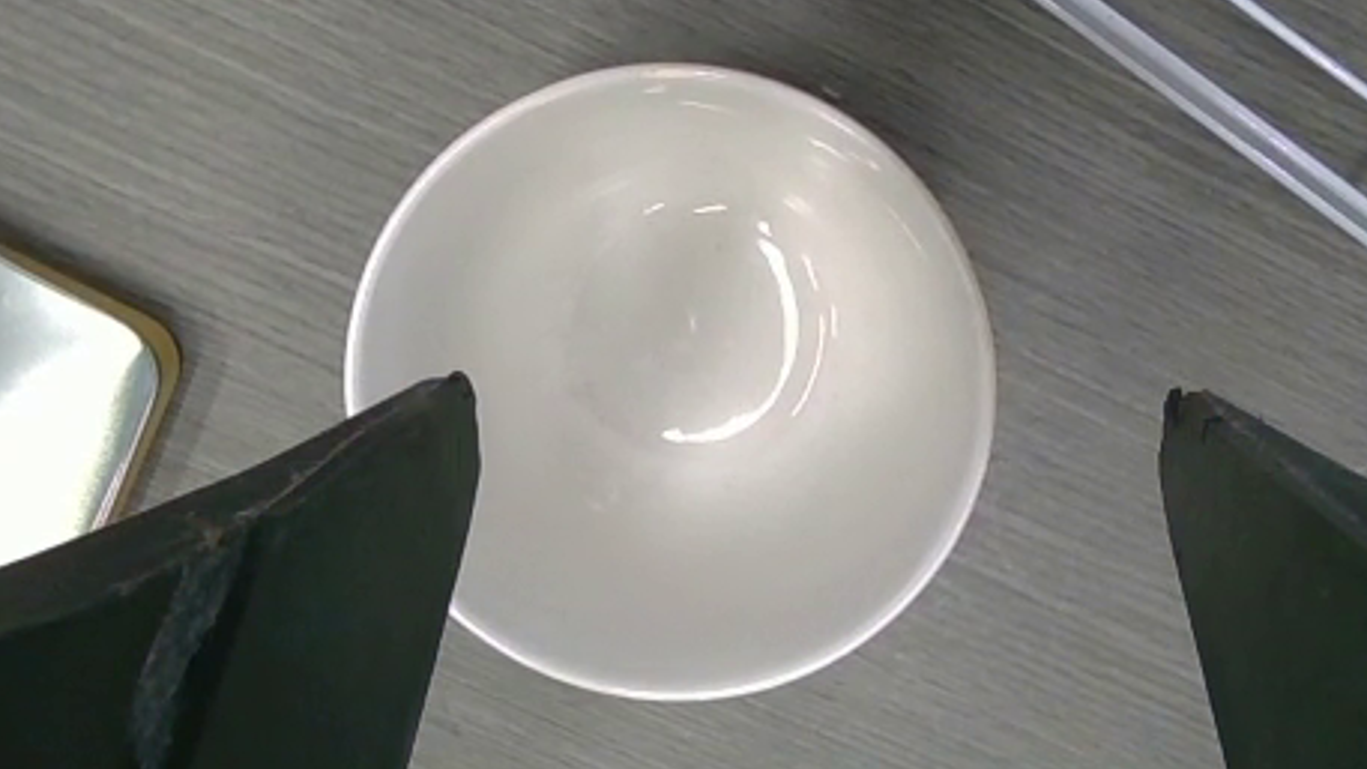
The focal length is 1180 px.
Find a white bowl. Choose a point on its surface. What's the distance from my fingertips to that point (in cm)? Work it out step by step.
Where the fingertips would meet: at (814, 412), depth ~ 14.9 cm
White bowl: at (665, 375), depth ~ 26.5 cm
Ahead = object depth - fingertip depth = 26.5 - 14.9 = 11.6 cm
Right of the fingertips ~ -3.6 cm
Down from the fingertips ~ 0.6 cm
Total distance = sqrt(ahead**2 + right**2 + down**2) = sqrt(11.6**2 + (-3.6)**2 + 0.6**2) = 12.2 cm
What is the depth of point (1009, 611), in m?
0.28
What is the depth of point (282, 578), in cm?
9.7
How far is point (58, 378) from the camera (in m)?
0.27
